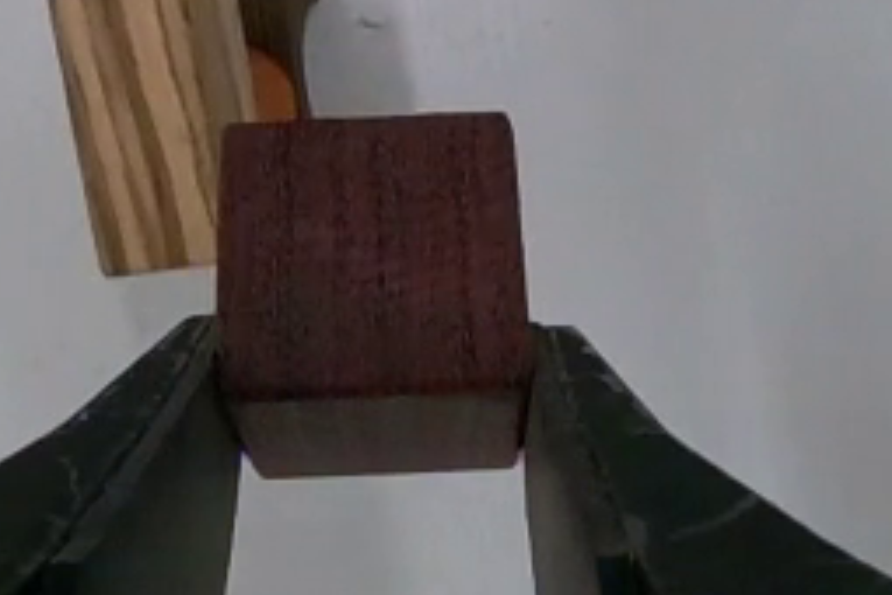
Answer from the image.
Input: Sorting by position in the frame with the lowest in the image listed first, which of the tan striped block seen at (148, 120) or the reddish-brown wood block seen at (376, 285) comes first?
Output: the reddish-brown wood block
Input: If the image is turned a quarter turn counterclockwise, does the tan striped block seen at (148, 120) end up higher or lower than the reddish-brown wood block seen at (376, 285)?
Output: lower
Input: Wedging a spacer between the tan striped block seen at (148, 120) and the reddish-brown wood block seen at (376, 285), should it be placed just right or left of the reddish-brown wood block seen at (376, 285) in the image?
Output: left
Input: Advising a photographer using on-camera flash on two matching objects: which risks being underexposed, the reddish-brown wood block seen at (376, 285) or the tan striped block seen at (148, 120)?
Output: the tan striped block
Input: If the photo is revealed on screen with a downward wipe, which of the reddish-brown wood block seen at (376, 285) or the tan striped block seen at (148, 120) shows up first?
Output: the tan striped block
